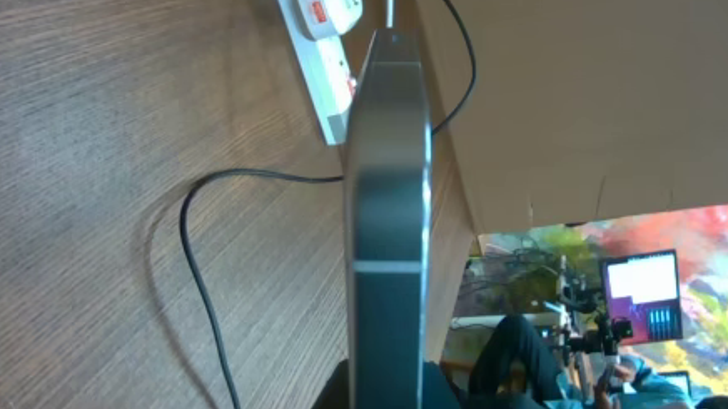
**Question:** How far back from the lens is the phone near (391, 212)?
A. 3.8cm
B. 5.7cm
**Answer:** B

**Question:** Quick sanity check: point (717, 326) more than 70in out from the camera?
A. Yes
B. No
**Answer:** A

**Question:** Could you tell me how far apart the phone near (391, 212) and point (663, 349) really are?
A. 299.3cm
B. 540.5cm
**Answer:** A

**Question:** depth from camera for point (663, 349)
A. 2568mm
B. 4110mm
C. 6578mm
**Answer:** A

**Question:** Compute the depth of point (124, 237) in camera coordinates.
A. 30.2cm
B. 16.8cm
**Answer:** A

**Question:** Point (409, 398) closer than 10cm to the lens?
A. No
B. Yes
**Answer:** B

